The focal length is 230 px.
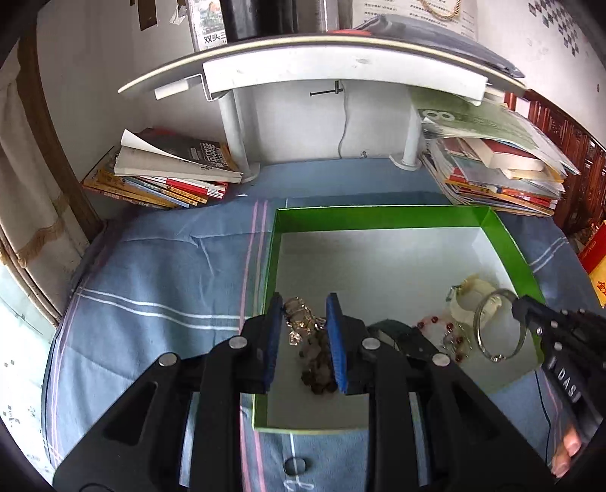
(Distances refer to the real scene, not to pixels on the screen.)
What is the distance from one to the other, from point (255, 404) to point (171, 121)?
1.693ft

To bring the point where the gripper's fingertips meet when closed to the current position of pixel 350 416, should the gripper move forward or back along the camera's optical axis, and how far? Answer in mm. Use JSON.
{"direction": "forward", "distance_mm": 26}

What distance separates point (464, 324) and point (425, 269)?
0.295ft

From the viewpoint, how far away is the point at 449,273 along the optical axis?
9.89 inches

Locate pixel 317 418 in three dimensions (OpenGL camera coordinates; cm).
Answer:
(1.2, -15.3, -15.7)

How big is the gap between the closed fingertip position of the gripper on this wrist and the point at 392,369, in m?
0.075

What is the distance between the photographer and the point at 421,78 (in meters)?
0.136

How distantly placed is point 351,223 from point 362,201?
12.5 centimetres

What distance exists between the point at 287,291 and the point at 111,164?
0.386m

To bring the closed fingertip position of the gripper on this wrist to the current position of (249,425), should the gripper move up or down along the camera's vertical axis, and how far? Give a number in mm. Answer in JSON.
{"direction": "down", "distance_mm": 132}

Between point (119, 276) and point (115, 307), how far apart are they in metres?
0.061

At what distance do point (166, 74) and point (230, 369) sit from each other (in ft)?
0.704

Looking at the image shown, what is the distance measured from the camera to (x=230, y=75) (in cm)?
13.5

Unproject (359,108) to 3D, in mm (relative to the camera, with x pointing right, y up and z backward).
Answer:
(116, 272, -416)

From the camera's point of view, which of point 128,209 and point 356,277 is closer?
point 356,277

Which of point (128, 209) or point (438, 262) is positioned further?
point (128, 209)

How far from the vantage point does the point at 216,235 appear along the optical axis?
1.071 feet

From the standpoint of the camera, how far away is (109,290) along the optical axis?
0.866ft

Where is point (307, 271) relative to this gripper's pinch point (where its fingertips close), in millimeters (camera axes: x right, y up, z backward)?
(6, -1, -140)

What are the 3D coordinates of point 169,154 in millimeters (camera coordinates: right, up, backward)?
(-201, 129, -292)

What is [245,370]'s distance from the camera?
0.219 ft

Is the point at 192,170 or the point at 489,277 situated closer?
the point at 489,277

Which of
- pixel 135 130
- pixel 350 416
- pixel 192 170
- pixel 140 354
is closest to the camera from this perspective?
pixel 350 416

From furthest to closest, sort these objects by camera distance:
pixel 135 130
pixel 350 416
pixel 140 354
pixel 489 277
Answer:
pixel 135 130, pixel 489 277, pixel 140 354, pixel 350 416

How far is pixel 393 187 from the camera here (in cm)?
38.9

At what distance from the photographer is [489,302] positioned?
17.6cm

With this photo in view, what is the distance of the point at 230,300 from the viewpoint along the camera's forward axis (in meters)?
0.252
